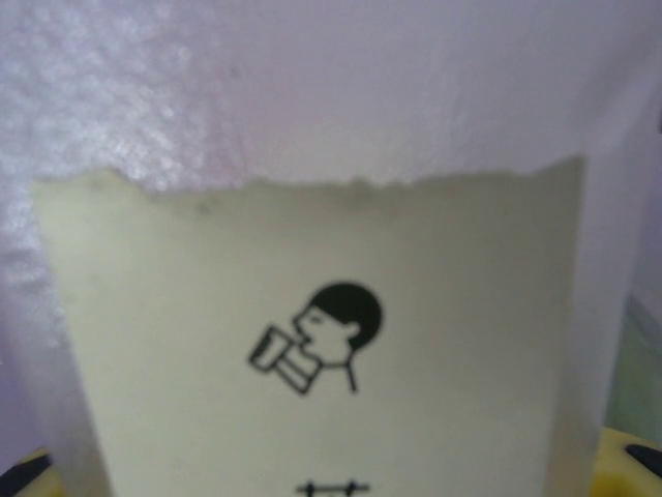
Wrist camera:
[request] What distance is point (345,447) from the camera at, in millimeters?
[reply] Estimated at 51 mm.
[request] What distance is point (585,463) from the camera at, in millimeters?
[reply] Estimated at 58 mm.
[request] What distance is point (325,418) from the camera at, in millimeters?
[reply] Estimated at 50 mm.
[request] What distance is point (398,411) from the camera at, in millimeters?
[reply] Estimated at 52 mm.
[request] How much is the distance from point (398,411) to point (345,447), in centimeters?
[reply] Just about 0.8 cm.
